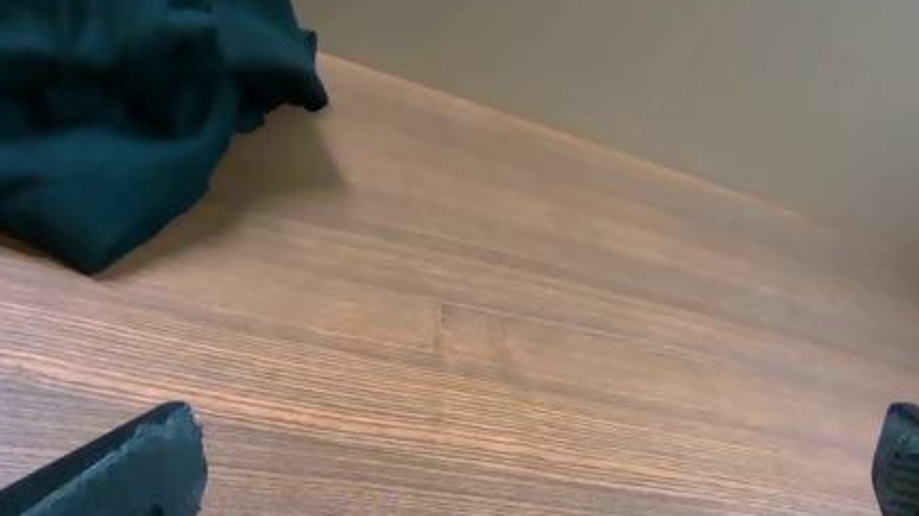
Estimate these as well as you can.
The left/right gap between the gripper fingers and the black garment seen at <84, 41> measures 8 inches to the left.
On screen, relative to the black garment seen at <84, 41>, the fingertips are lower.
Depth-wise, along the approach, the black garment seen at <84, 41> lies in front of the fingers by 9 inches.
